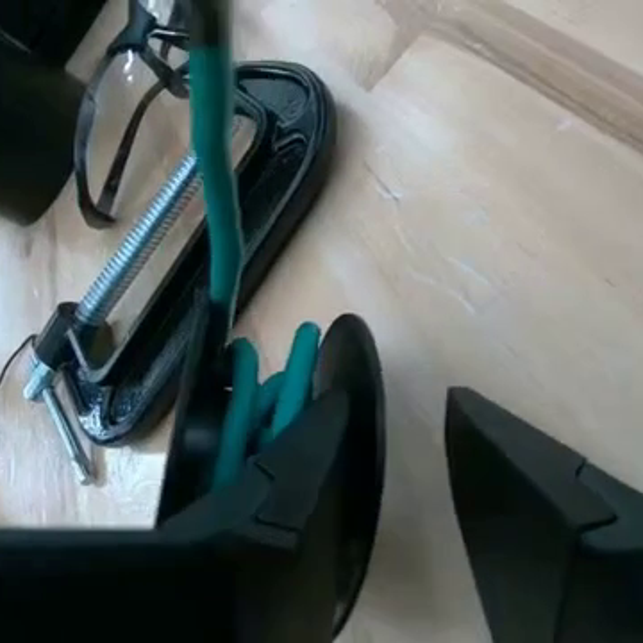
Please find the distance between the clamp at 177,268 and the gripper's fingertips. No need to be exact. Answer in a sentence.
The gap from the gripper tips to the clamp at 177,268 is around 11 centimeters.

